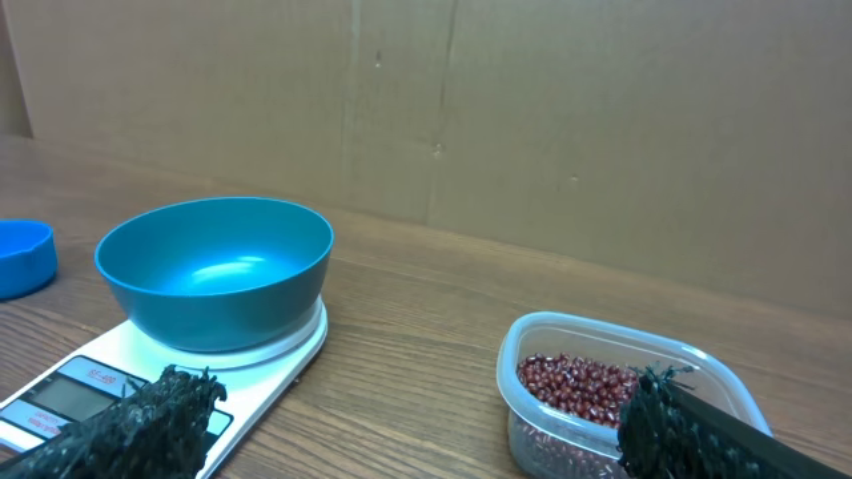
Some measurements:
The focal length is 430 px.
Should someone behind the camera, looking the same way, grab the white scale @ (80, 391) with their left or right hand if they want to reach across their body? Answer: right
If a hook dragged the white scale @ (80, 391) horizontally until it reached the nearer side edge of the picture, would it move left or right? Answer: left
